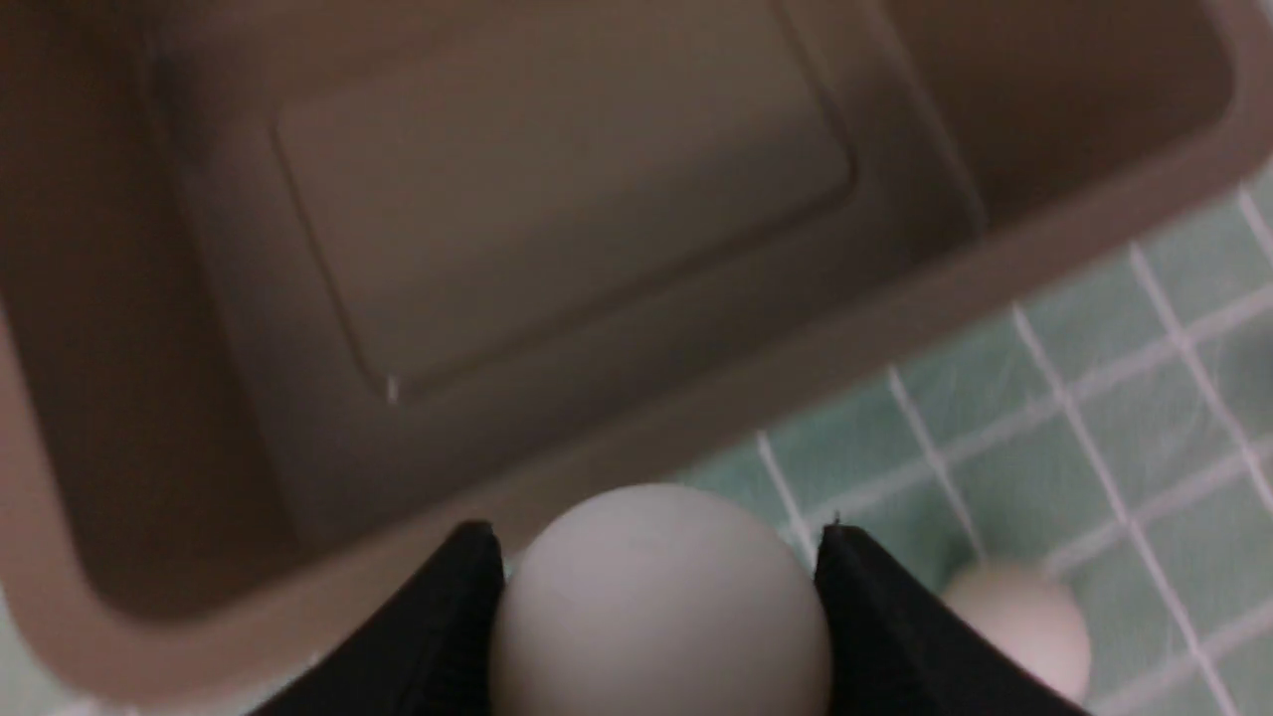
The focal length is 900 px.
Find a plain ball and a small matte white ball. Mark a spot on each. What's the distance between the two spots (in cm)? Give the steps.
Plain ball: at (660, 620), depth ≈ 8.8 cm
Small matte white ball: at (1014, 605), depth ≈ 23.9 cm
Difference across the image ≈ 10.4 cm
Depth difference = 23.9 - 8.8 = 15.1 cm
Distance = √(difference across the image² + depth difference²) = √(10.4² + 15.1²) = 18.3 cm
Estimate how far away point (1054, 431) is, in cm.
28.1
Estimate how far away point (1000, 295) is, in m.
0.17
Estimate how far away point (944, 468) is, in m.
0.28
